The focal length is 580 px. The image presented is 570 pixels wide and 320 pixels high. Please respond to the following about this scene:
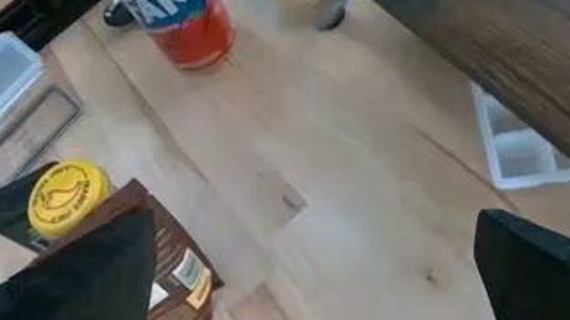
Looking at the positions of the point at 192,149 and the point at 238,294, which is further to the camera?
the point at 192,149

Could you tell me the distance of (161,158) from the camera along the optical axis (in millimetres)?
465

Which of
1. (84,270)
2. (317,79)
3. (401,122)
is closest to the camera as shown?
(84,270)

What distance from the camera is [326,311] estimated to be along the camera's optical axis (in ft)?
1.198

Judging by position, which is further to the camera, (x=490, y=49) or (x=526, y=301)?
(x=490, y=49)

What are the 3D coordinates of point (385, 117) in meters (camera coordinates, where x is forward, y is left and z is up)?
(0.417, -0.071, 0.031)

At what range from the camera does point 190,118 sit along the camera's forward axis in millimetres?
475

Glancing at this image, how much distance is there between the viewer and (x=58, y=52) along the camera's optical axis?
57.5cm

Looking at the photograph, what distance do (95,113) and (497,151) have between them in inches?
13.41

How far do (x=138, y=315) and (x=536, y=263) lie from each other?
63 millimetres

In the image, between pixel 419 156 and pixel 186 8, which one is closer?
pixel 419 156

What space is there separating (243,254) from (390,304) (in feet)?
0.346

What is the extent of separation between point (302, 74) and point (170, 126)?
11.8 centimetres

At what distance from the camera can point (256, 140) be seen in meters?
0.444

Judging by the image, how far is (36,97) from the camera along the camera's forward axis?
551 millimetres

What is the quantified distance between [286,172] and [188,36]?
0.446 ft

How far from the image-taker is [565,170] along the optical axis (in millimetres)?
341

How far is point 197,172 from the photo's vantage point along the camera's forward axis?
447mm

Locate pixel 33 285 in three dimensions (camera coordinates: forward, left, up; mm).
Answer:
(73, 32, -16)

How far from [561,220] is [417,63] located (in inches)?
5.92

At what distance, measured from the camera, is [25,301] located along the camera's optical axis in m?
0.068

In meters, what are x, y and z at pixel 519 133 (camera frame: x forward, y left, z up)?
(0.358, -0.143, 0.017)

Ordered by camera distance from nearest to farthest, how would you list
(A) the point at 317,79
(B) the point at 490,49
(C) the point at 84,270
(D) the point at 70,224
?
(C) the point at 84,270
(B) the point at 490,49
(D) the point at 70,224
(A) the point at 317,79
